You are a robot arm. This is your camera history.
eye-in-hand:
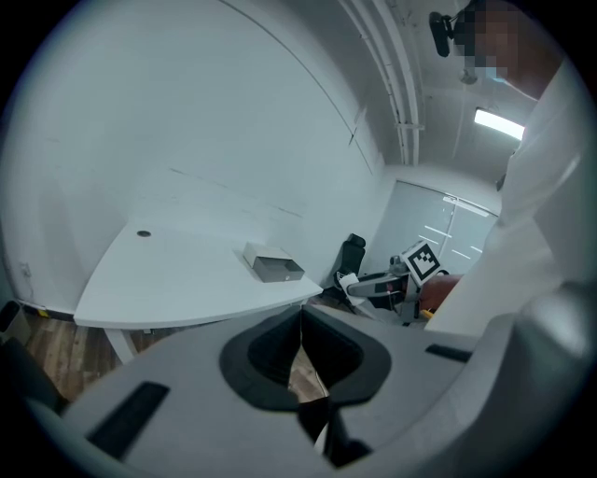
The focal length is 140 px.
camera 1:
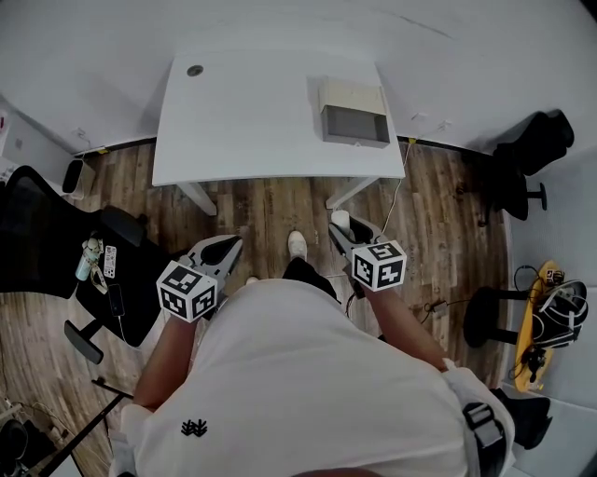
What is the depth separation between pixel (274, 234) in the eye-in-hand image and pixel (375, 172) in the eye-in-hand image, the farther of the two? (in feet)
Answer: 3.0 ft.
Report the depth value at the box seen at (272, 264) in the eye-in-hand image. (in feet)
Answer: 2.4 ft.
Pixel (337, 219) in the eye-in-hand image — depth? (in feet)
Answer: 5.5 ft.
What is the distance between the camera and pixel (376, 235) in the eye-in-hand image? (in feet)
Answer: 7.5 ft.
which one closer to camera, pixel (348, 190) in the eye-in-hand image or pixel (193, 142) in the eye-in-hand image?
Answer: Pixel (193, 142) in the eye-in-hand image.
